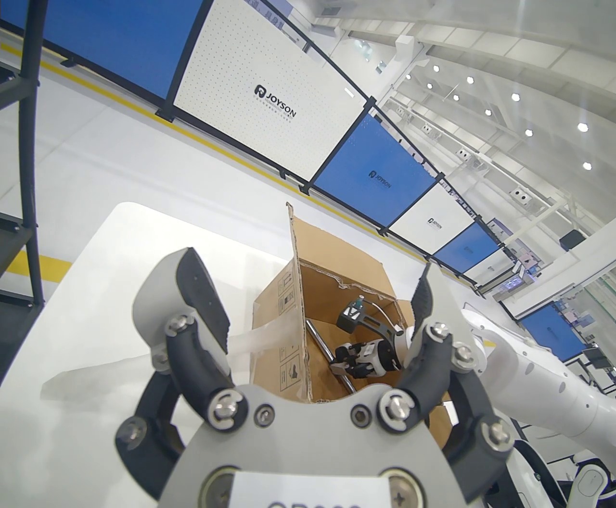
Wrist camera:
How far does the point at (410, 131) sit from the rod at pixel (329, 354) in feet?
Approx. 23.3ft

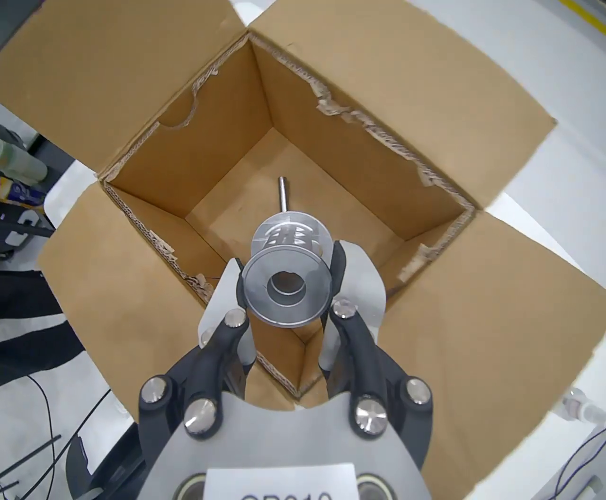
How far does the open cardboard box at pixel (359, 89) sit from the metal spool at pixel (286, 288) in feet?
Approx. 0.7ft

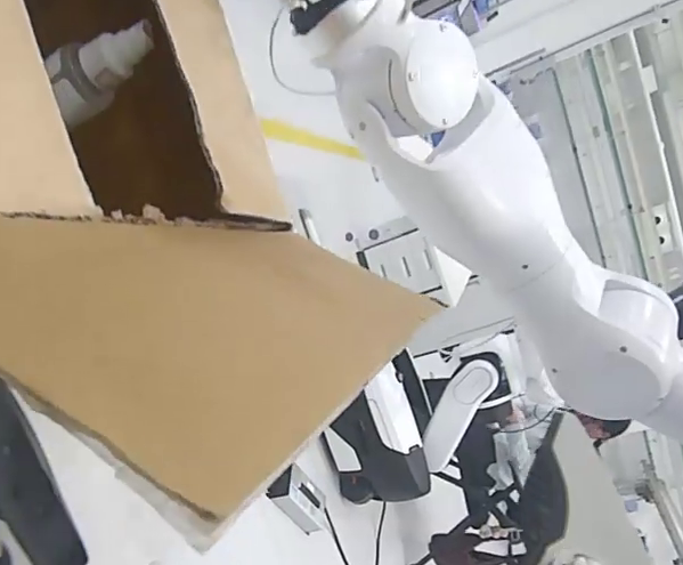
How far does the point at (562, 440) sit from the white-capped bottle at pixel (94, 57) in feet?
Approx. 1.0ft

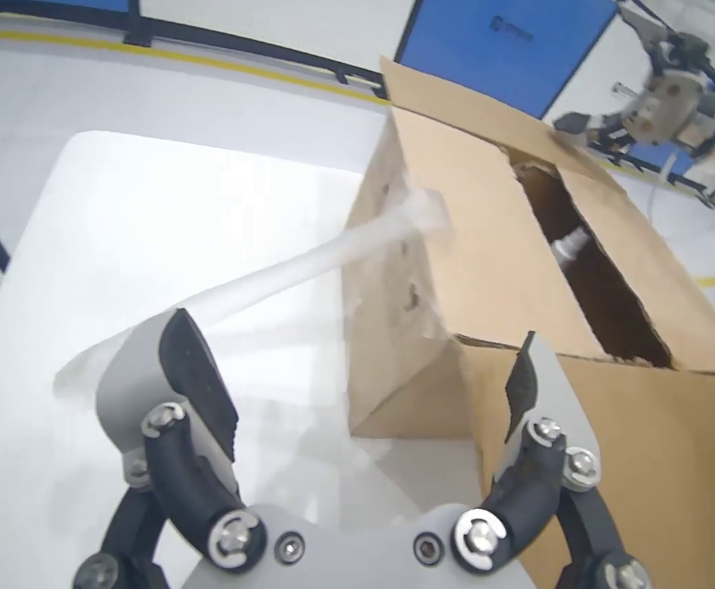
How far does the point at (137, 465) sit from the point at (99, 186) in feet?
Approx. 1.2ft

